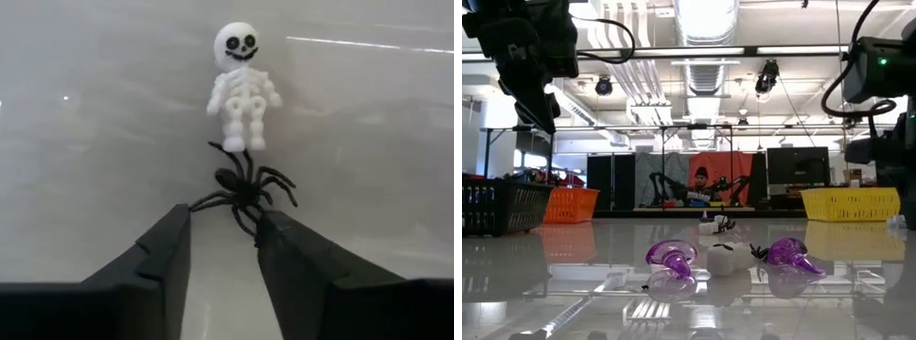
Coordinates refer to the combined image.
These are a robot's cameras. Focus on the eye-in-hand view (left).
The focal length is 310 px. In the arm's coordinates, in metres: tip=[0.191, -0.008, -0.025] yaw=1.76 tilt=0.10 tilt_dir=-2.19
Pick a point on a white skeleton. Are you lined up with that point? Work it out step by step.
White skeleton: at (242, 87)
Where the gripper would land: (231, 221)
Offset right in the image: about 0.001 m
Offset up in the image: about 0.047 m
Image right, in the arm's axes = (cos(yaw), sin(yaw)) = (cos(1.76), sin(1.76)) = (-0.188, 0.982)
Image up, in the arm's axes = (-sin(yaw), cos(yaw)) = (-0.982, -0.188)
Move = offset right * image right + offset up * image up = 0.001 * (-0.188, 0.982) + 0.047 * (-0.982, -0.188) = (-0.046, -0.008) m
Goal = tip + move = (0.191, -0.008) + (-0.046, -0.008) = (0.145, -0.016) m
Distance to move = sqrt((-0.046)^2 + (-0.008)^2) = 0.047 m
Lined up (within 0.02 m)? 0.047 >= 0.02, so no
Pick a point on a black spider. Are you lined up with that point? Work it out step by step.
Black spider: at (246, 190)
Where the gripper would land: (231, 221)
Offset right in the image: about 0.003 m
Offset up in the image: about 0.018 m
Image right, in the arm's axes = (cos(yaw), sin(yaw)) = (cos(1.76), sin(1.76)) = (-0.188, 0.982)
Image up, in the arm's axes = (-sin(yaw), cos(yaw)) = (-0.982, -0.188)
Move = offset right * image right + offset up * image up = 0.003 * (-0.188, 0.982) + 0.018 * (-0.982, -0.188) = (-0.018, 0.000) m
Goal = tip + move = (0.191, -0.008) + (-0.018, 0.000) = (0.173, -0.008) m
Distance to move = sqrt((-0.018)^2 + 0.000^2) = 0.018 m
Lined up (within 0.02 m)? 0.018 < 0.02, so yes
